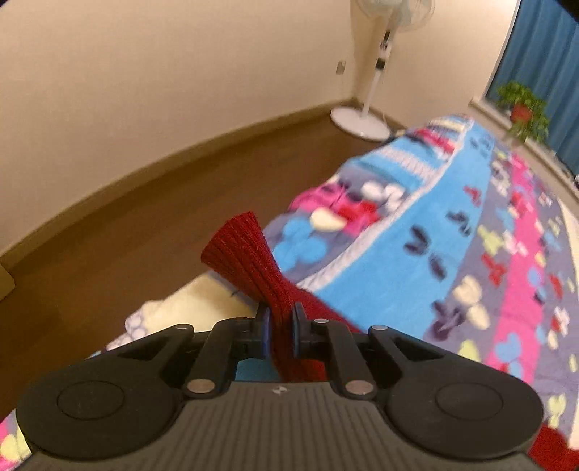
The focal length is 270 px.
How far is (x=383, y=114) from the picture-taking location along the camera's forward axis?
1.511 meters

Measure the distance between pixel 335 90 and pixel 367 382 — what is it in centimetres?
170.9

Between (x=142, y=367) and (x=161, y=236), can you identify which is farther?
(x=161, y=236)

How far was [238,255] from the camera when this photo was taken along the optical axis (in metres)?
0.134

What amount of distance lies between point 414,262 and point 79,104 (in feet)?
3.127

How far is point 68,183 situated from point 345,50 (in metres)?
1.521

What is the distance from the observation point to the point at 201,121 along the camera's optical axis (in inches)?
39.46

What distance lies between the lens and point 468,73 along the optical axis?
39.99 inches

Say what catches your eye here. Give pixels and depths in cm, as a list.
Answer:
- standing fan (380, 63): 120.0 cm

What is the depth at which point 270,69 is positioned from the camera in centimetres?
104.3

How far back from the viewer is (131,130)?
79.9 centimetres

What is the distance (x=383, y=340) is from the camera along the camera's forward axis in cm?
8.3

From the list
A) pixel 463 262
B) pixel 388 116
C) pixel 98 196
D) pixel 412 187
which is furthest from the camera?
pixel 388 116

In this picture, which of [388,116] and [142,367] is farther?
[388,116]

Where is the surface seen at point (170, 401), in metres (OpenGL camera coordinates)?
(-0.026, -0.037, -0.051)

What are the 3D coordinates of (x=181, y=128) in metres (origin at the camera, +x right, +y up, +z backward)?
(-0.400, 0.454, -0.953)

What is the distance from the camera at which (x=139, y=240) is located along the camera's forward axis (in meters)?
0.831

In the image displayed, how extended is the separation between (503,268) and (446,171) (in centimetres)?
22.2
